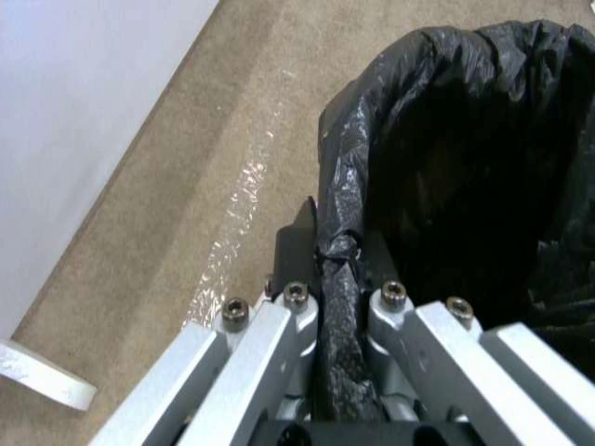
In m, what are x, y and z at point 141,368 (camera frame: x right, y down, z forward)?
(-0.231, 0.164, 0.449)

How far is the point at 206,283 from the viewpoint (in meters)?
0.501

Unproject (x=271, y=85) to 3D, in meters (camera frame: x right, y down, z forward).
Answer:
(-0.057, -0.227, 0.673)

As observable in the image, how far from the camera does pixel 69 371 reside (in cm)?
43.9

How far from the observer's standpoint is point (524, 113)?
157 mm

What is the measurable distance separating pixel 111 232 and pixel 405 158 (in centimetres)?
51.9

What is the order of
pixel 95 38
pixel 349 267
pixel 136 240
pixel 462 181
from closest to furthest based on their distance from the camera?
pixel 349 267 → pixel 462 181 → pixel 95 38 → pixel 136 240

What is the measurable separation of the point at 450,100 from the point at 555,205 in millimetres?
84

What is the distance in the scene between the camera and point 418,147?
16.3 centimetres

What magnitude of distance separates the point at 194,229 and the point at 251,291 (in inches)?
5.30

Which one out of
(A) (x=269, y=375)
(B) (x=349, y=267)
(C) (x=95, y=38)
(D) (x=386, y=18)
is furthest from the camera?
(D) (x=386, y=18)

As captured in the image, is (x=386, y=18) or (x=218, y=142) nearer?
(x=218, y=142)

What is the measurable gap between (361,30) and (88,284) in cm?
71.8

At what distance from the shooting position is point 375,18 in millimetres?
782

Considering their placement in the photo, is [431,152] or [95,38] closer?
[431,152]

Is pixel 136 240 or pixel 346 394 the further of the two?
pixel 136 240

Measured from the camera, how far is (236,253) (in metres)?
0.524

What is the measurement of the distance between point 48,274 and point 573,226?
0.614m

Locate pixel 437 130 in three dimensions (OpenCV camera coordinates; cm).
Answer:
(7.4, -3.6, 16.0)

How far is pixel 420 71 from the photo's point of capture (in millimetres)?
142

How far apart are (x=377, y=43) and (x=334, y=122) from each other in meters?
0.713

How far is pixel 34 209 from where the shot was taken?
16.41 inches

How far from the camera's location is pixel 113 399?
43.4 centimetres
